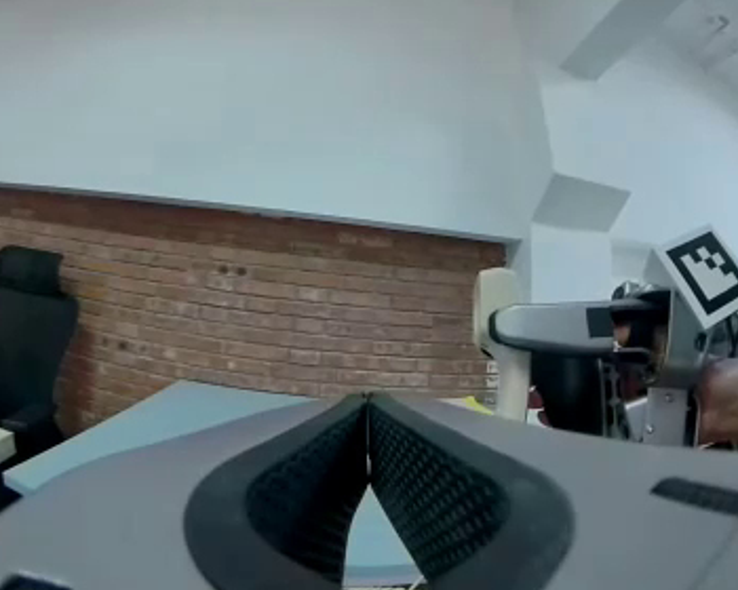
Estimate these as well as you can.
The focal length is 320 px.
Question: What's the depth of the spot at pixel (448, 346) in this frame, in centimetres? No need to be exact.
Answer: That's 128 centimetres.

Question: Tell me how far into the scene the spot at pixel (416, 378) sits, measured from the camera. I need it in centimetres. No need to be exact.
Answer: Depth: 126 centimetres.

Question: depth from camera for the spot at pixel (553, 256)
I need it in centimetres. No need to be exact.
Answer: It's about 114 centimetres away.

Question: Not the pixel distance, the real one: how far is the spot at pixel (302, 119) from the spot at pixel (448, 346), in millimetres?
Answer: It's about 1069 millimetres.

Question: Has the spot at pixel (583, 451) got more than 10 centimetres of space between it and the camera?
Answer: No.

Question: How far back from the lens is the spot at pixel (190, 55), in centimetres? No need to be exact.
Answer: Estimated at 101 centimetres.

